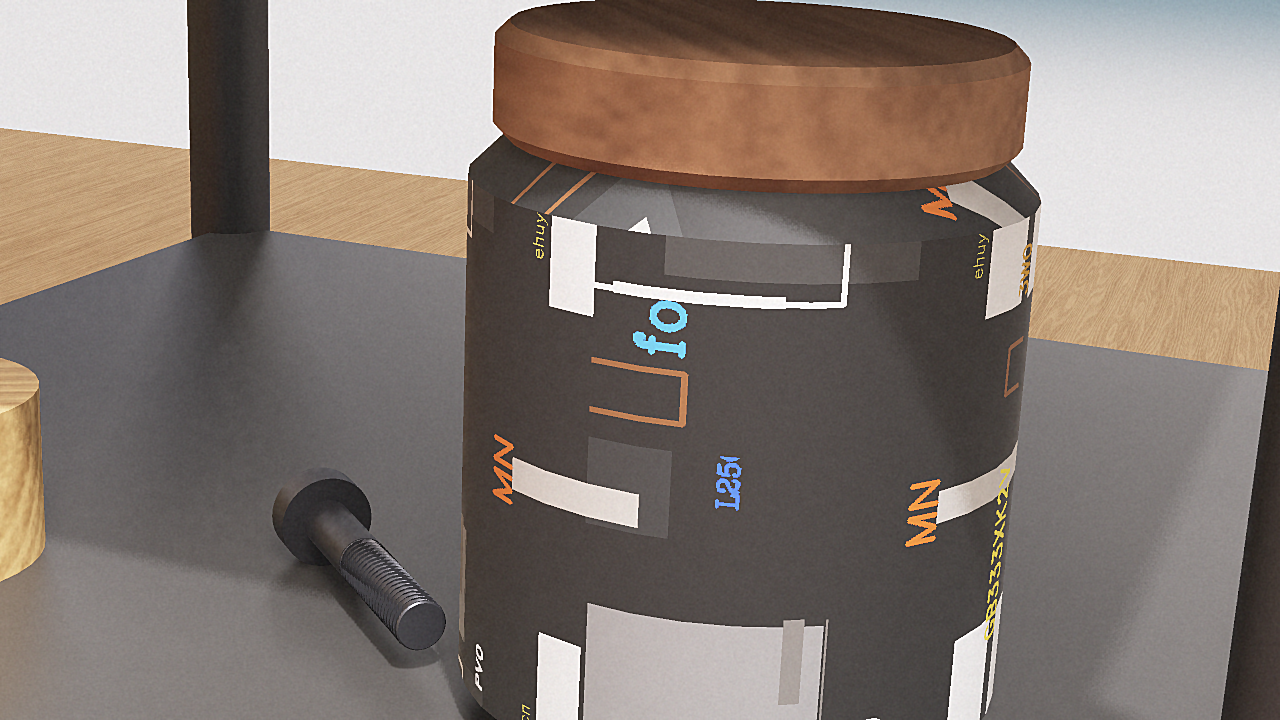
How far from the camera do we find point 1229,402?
0.449 meters

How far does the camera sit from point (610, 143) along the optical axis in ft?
0.800

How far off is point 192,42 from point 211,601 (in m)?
0.263

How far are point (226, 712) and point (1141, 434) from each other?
8.48 inches

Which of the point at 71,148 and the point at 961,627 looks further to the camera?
the point at 71,148

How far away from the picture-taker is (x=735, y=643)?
0.829 feet

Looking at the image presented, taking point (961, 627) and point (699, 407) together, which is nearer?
point (699, 407)

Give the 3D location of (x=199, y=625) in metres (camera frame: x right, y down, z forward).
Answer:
(-0.067, 0.041, 0.313)

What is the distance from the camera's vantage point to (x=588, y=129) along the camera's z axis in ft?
0.805

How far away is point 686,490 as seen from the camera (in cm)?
24.8

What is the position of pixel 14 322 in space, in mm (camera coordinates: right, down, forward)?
(-143, -9, 467)

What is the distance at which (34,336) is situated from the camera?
457 mm

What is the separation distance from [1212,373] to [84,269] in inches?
160.89

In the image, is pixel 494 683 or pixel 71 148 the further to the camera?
pixel 71 148

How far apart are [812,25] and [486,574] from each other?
8.5 centimetres

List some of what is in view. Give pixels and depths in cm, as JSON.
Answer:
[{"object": "bolt", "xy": [341, 538], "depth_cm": 32.1}]

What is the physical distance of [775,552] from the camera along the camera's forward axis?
9.82 inches

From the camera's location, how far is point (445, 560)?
342mm
